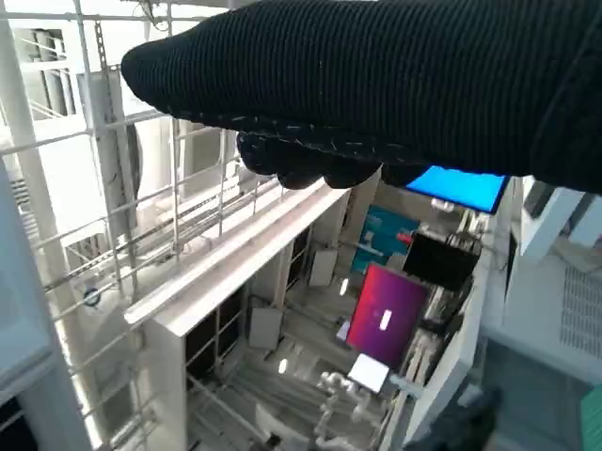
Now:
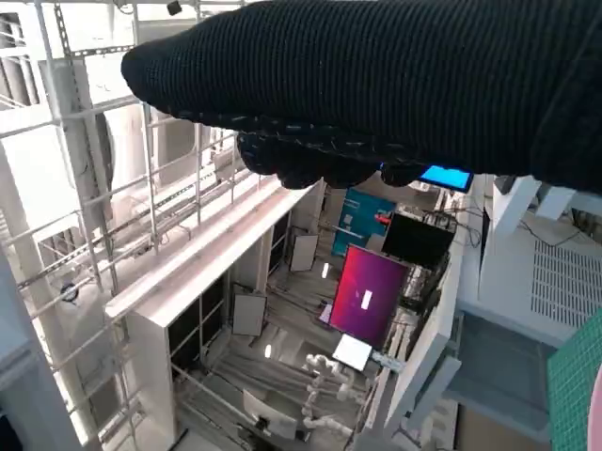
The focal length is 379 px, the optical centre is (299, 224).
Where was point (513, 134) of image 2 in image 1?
on the gripper
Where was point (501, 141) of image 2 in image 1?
on the gripper
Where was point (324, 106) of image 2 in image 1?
on the gripper
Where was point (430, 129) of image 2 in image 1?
on the gripper
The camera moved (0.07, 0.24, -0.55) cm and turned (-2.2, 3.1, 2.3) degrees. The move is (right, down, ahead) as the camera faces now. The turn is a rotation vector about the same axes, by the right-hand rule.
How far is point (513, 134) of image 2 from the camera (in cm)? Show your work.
Same point in image 1: it moves with the camera, so can't triangulate
Depth ≈ 5.5 cm
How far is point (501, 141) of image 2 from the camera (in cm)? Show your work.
Same point in image 1: it moves with the camera, so can't triangulate
Depth ≈ 5.6 cm
